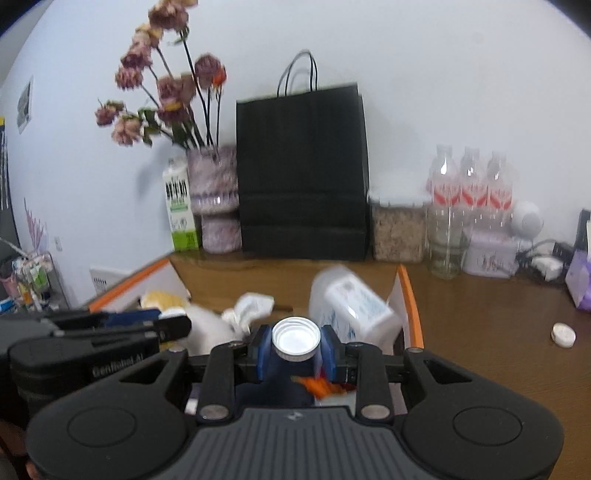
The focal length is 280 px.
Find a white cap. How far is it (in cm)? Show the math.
Location: (296, 335)
Edges: (296, 316), (296, 361)
Apparent span = 361 - 316 = 45 px
True span ≈ 2.4 cm
Depth = focal length × true span / apparent span = 280 × 2.4 / 45 = 14.9 cm
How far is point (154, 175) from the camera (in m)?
0.73
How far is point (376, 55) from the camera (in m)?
0.43
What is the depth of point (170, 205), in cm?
62.0
